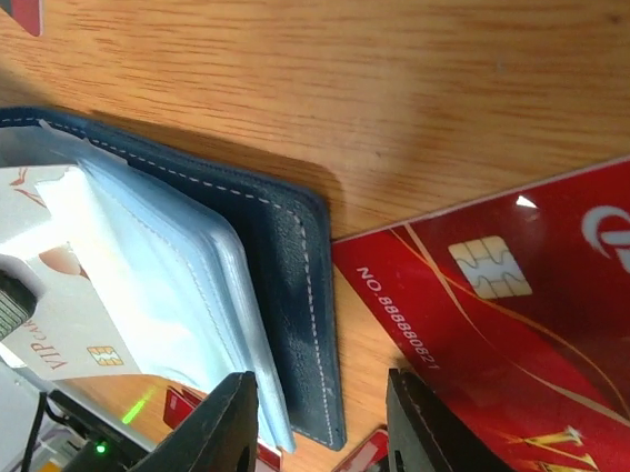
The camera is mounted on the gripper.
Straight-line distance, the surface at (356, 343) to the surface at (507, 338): 0.035m.
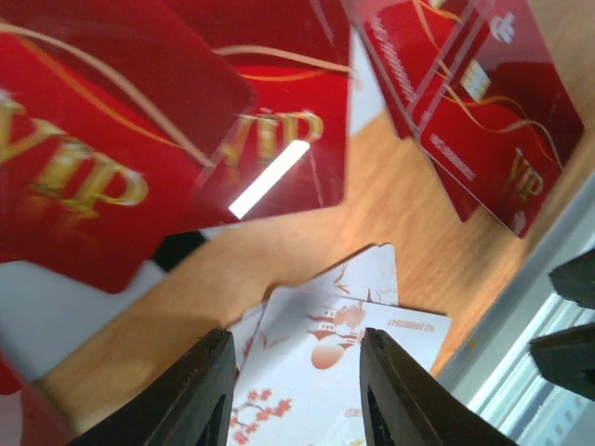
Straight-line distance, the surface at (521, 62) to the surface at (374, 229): 0.077m.
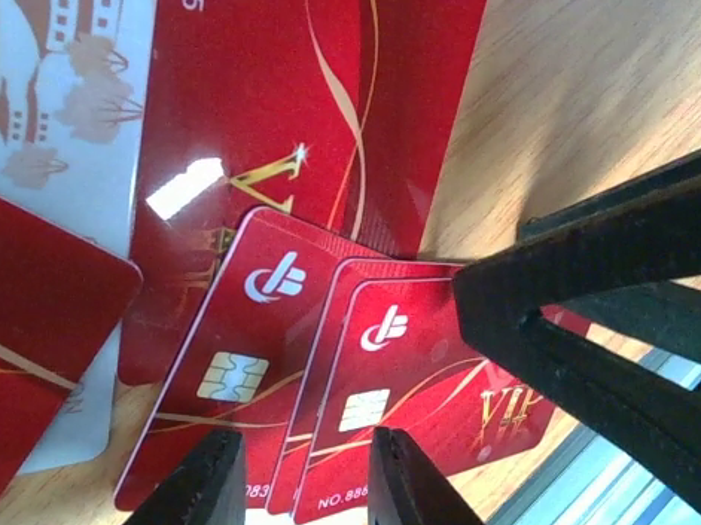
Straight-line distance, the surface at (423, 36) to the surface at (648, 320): 0.069m.
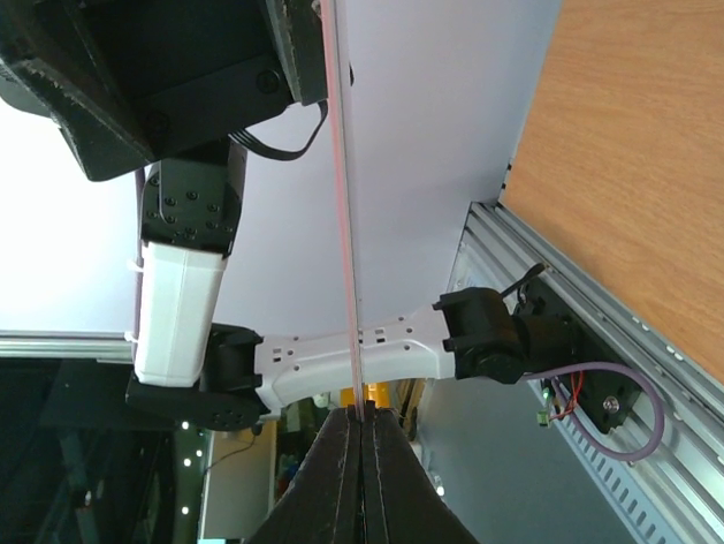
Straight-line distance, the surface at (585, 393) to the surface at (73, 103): 0.484m.
